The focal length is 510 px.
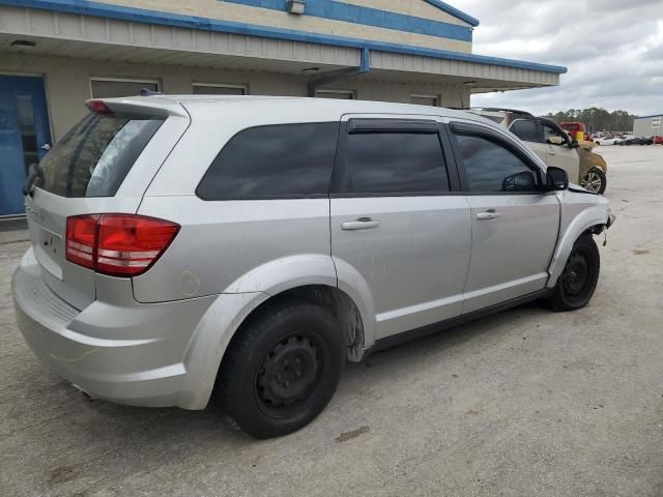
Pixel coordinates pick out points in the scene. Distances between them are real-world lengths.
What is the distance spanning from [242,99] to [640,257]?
597 cm

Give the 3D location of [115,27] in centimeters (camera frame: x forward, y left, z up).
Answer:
(760, 322, 330)

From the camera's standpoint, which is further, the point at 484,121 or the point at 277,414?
the point at 484,121

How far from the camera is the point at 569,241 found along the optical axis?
167 inches

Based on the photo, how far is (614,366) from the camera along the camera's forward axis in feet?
11.6

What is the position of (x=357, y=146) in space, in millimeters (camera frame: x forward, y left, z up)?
(2971, -154, 595)

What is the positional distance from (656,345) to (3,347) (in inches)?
192

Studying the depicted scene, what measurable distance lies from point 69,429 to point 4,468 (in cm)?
37

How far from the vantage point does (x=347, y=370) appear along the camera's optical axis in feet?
11.6

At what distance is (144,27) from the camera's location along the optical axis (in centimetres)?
784

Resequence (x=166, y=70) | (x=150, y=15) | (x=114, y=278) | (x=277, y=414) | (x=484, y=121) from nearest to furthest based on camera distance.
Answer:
(x=114, y=278), (x=277, y=414), (x=484, y=121), (x=150, y=15), (x=166, y=70)

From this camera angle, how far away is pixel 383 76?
12.5 meters

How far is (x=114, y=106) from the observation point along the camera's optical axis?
2.54 m

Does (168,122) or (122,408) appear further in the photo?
(122,408)

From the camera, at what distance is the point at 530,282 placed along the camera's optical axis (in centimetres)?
404

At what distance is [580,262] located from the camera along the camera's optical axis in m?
4.55

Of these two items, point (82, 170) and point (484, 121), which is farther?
point (484, 121)

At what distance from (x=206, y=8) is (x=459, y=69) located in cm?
613

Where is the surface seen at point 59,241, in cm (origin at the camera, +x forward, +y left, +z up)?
(243, 130, 3)

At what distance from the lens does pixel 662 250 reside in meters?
6.92

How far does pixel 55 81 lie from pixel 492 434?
9.11m

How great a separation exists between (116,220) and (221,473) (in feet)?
4.20

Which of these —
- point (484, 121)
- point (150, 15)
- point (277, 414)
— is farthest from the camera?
point (150, 15)
